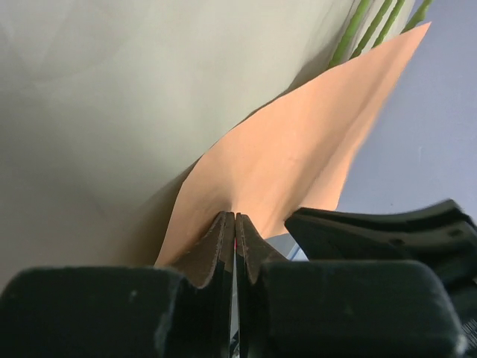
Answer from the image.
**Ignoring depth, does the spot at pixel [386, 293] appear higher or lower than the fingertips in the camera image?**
lower

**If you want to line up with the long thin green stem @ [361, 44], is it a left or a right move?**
right

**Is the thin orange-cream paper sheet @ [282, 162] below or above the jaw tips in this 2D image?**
above

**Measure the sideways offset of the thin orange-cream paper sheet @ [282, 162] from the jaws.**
right: 1 in

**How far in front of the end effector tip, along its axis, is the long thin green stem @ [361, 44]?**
about 5 in

